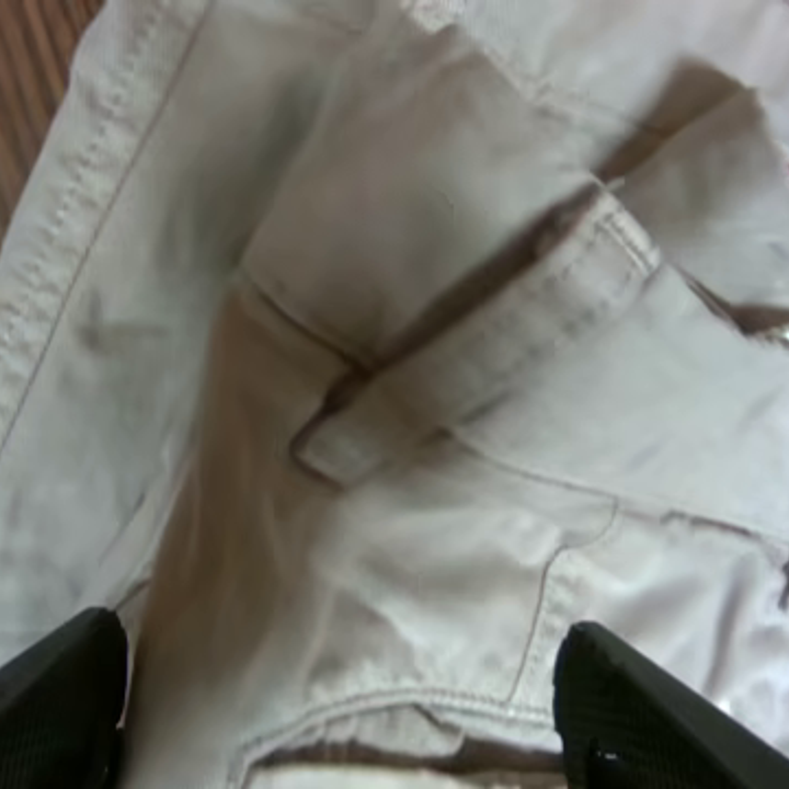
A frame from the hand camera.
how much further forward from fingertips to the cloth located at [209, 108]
6.1 cm
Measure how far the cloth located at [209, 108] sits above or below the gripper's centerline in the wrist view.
Up 6.3 cm
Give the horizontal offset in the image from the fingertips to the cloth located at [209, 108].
Left 2.3 cm
